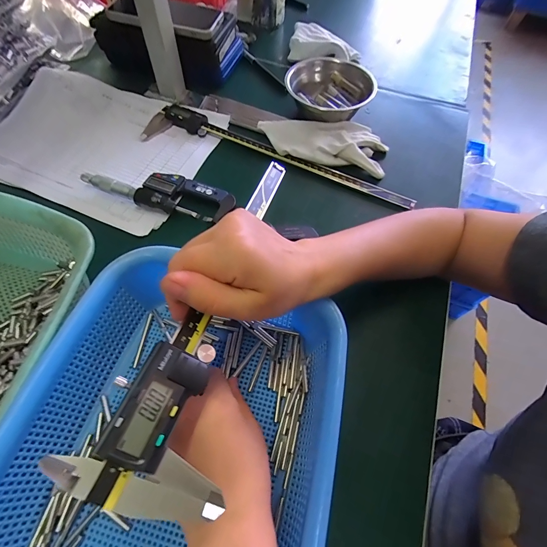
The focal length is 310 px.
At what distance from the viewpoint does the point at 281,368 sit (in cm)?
28.6

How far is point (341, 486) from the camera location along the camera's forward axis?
38.5cm

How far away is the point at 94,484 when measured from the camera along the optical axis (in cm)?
13.9

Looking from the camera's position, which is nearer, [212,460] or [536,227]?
[212,460]

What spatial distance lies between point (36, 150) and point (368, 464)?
595 mm

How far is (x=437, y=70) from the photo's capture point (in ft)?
1.830

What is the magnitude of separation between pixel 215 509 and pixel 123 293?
18.6 cm

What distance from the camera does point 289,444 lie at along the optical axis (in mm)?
258

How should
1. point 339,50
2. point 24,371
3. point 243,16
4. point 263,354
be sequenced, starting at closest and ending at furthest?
point 24,371 < point 263,354 < point 339,50 < point 243,16

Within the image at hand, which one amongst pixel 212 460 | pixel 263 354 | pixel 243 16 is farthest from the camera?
pixel 243 16

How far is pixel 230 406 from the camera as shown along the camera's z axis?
20.7cm

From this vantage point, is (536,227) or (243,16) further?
(243,16)

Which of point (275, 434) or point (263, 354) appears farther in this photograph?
point (263, 354)

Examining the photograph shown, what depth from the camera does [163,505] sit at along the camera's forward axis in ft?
0.487

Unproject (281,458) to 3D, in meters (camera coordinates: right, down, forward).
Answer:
(0.007, 0.151, 0.254)

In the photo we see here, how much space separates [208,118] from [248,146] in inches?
3.08

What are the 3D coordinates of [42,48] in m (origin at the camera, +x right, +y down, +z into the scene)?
(-0.337, -0.330, 0.456)

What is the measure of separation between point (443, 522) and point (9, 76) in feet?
2.409

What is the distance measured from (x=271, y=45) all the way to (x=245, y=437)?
2.253ft

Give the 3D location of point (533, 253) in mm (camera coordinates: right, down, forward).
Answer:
(190, -14, 228)

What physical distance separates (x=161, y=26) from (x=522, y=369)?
3.976 feet

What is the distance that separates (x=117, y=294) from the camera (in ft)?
0.884

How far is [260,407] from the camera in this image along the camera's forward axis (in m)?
0.272
